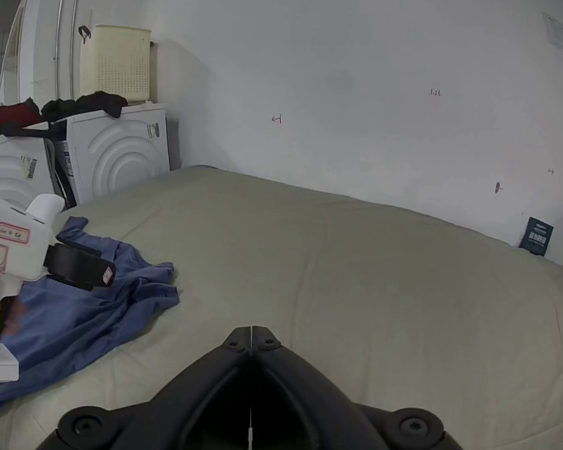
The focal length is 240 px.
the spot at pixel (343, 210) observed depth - 75.7 centimetres.
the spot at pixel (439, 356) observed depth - 28.2 centimetres.
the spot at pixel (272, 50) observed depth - 85.4 centimetres.
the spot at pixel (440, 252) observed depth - 55.8 centimetres.
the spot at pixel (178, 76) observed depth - 108.2 centimetres.
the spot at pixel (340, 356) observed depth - 29.1 centimetres.
